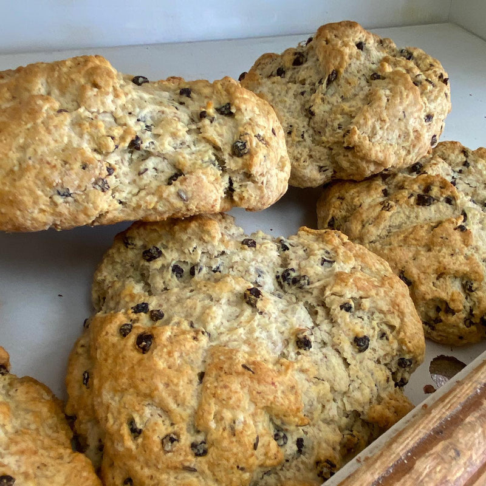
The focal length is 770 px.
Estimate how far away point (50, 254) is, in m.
0.554
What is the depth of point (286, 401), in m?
0.443
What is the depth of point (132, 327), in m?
0.459
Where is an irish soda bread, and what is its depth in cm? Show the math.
Position in the image: (352, 103)
Opposite edges: (242, 83), (448, 110)
Size in pixels = sqrt((448 - 242)^2 + (110 - 83)^2) = 208 px
Physical size ≈ 15.5 cm
Depth = focal length * physical size / size in pixels = 770 * 15.5 / 208 = 57.4 cm
